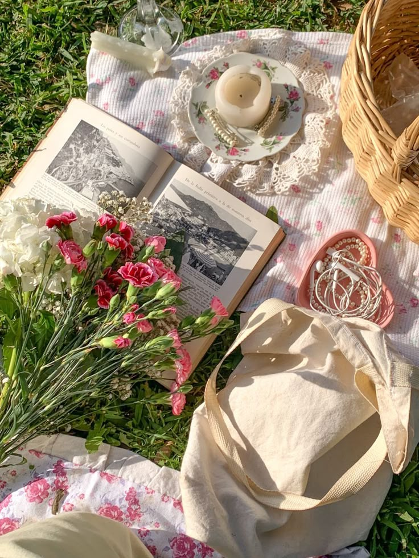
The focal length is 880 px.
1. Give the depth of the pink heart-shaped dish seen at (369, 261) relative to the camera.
109.5 centimetres
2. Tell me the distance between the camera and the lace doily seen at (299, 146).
111.5 centimetres
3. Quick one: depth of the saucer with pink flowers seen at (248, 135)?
112.1 centimetres
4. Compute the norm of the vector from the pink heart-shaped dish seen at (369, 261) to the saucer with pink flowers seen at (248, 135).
22.1 centimetres
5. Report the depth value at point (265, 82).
109.4 centimetres
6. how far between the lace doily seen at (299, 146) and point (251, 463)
39.7 centimetres
